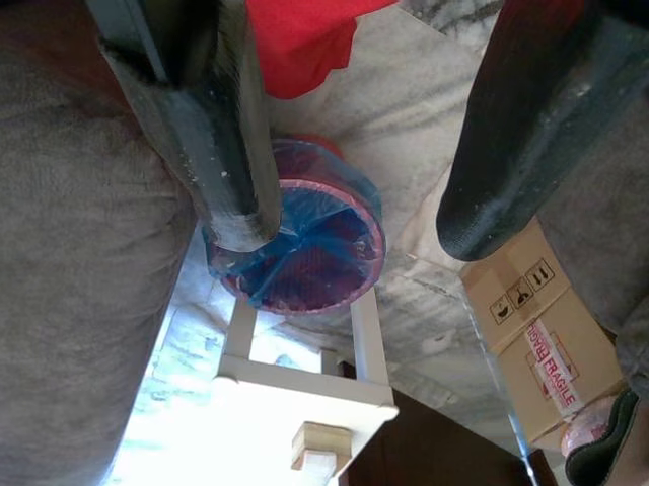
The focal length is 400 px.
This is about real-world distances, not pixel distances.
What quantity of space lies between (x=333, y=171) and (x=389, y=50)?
281 millimetres

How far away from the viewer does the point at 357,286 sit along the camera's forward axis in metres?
0.69

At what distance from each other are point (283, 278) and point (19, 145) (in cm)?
53.9

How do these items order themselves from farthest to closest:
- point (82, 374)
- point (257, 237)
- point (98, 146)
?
point (82, 374) → point (98, 146) → point (257, 237)

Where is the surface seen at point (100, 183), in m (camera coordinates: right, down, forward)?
(-0.133, -0.037, 0.233)

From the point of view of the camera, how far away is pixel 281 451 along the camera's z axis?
853 millimetres

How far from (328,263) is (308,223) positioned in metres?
0.11

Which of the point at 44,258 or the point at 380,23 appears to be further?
the point at 380,23

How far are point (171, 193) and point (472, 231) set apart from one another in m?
0.22

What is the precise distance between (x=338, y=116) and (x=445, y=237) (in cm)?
72.7

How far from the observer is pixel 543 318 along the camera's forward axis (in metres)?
0.75

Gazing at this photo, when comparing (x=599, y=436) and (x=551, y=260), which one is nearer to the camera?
(x=599, y=436)

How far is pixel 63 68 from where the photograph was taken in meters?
0.26

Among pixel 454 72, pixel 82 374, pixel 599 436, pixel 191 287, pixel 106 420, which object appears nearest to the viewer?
pixel 82 374

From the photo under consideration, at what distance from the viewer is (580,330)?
675mm

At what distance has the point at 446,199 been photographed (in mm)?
100

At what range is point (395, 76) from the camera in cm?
73.2

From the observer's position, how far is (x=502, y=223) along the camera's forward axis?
0.259ft

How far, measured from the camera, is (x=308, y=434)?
77.5 centimetres

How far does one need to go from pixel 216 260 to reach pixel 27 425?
0.32 m

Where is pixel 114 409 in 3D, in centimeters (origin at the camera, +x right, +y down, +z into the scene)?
(-21.5, 16.6, 40.1)

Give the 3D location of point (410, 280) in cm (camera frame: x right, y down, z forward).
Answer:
(21.7, 9.1, 104.1)

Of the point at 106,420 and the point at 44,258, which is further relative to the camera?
the point at 106,420
